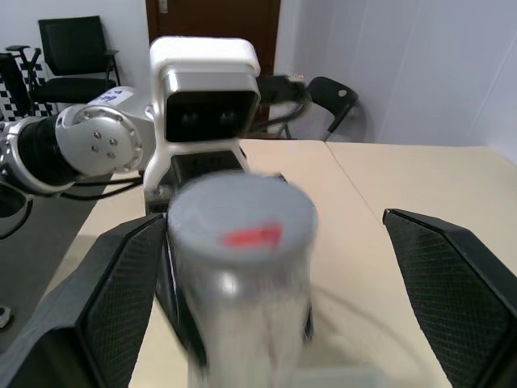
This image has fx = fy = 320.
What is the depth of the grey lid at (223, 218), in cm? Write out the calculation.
True size ~ 4.5 cm
Endpoints: (169, 218), (316, 218)
Size in the image = 316 - 169 = 147 px
Depth = focal length * true size / size in the image = 320 * 4.5 / 147 = 9.8 cm
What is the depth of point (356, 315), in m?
0.33
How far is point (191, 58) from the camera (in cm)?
12.5
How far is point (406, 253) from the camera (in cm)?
9.0
